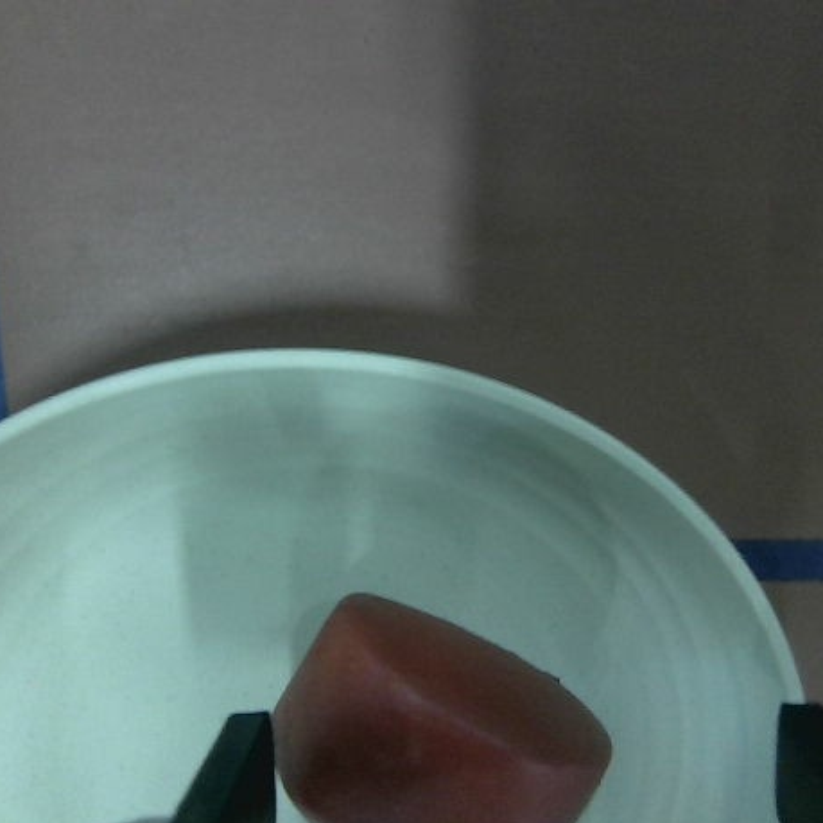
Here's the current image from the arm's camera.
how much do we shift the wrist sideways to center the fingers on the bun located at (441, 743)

Left: 0.6 in

